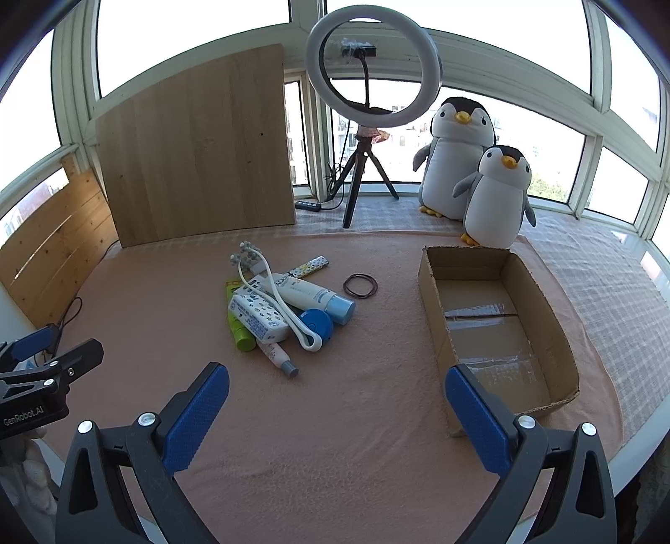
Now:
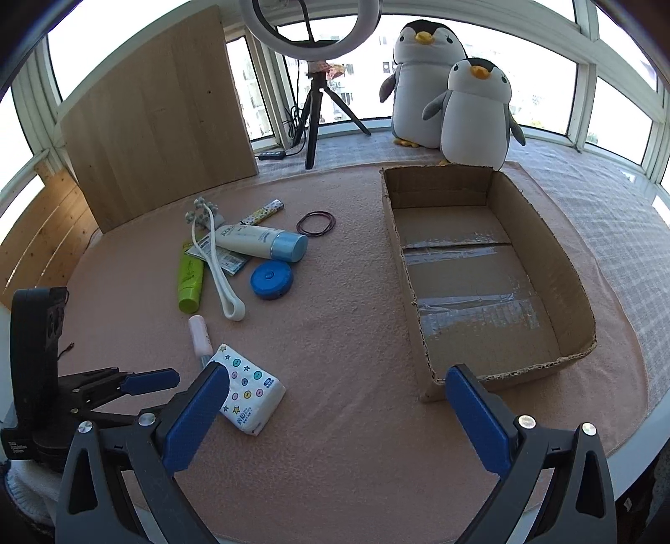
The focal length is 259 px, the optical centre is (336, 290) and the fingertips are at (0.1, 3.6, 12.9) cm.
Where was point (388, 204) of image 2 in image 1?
[433, 283]
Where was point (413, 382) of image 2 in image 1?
[445, 422]
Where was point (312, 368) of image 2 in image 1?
[367, 412]
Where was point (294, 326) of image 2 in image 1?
[349, 377]
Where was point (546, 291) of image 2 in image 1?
[543, 353]
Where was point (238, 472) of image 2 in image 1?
[300, 498]
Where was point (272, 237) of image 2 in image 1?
[327, 298]
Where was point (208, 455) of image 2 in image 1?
[269, 486]
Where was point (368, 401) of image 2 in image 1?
[412, 438]
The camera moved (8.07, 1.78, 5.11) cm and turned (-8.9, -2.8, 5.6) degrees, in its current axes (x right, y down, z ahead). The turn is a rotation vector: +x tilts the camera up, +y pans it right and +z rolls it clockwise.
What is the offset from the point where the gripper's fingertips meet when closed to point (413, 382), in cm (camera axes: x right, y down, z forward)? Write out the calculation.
Match in image 1: (445, 422)
Lens distortion: too large to triangulate
Depth by eye ~ 20.7 cm
Right of the camera ~ 6.7 cm
Down from the camera ~ 8.0 cm
From the fingertips = (right, down, depth) - fingertips = (6.7, 8.0, 20.7) - (0.1, 3.6, 12.9) = (6.6, 4.4, 7.8) cm
If I closed now, would that point be between the fingertips? no
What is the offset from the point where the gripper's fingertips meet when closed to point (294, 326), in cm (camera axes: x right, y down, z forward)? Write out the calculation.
Match in image 1: (349, 377)
Lens distortion: small
With the camera's turn undone = (349, 377) rotated by (8.9, 2.8, -5.6) degrees = (367, 332)
Disparity in x = 367 - 294 = 73 px
Pixels from centre = 367 - 336 = 31 px
Depth = (focal length * move right - pixels from centre * move ahead) / disparity = (259 * 8.07 - 31 * 5.11) / 73 = (2090.13 - 158.41) / 73 = 1931.72 / 73 = 26.5 cm
Right of the camera = (x - centre x) * depth / focal length = (294 - 336) * 26.5 / 259 = -4.3 cm
Down from the camera = (y - centre y) * depth / focal length = (326 - 290) * 26.5 / 259 = 3.7 cm
From the fingertips = (right, down, depth) - fingertips = (-4.3, 3.7, 26.5) - (0.1, 3.6, 12.9) = (-4.4, 0.1, 13.6) cm
If I closed now, would that point be between the fingertips? no
